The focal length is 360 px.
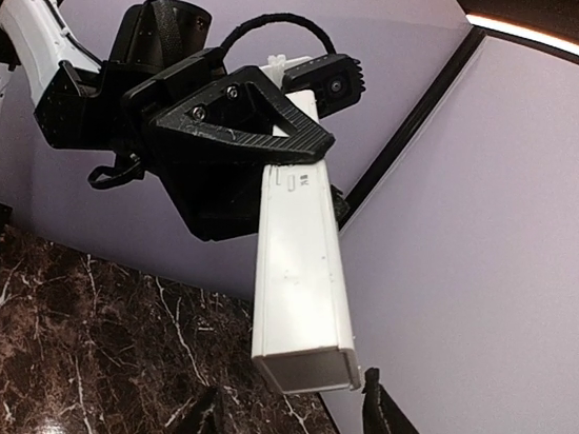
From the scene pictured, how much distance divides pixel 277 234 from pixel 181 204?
94 mm

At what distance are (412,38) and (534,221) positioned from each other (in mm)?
487

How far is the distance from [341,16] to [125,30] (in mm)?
546

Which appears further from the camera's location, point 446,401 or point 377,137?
point 377,137

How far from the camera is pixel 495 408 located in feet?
1.618

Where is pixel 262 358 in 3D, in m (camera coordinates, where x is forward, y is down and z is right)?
(0.084, 0.035, -0.007)

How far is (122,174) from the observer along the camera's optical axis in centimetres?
22.7

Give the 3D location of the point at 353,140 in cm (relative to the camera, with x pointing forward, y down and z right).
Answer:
(83.8, -18.2, 15.1)

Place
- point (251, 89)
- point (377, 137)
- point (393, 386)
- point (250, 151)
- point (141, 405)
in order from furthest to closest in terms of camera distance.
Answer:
point (377, 137), point (393, 386), point (141, 405), point (251, 89), point (250, 151)

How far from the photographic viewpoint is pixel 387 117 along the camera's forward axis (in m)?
0.839

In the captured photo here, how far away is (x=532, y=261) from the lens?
545 millimetres

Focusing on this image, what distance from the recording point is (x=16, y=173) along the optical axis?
22.10 inches

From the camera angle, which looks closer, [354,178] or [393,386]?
[393,386]

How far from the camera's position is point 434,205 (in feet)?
2.457

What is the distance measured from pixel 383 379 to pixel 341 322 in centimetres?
69.6

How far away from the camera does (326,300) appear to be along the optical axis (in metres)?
0.091

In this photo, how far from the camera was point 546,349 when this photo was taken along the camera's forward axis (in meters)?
0.469

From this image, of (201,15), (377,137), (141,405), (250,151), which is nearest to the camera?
(250,151)

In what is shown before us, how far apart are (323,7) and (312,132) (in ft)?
2.044

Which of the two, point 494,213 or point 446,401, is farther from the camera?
point 494,213

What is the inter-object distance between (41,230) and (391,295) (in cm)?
76.9

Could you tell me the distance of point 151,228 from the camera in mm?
749

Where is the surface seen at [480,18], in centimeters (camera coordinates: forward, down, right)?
(209.6, -144.3, 138.5)
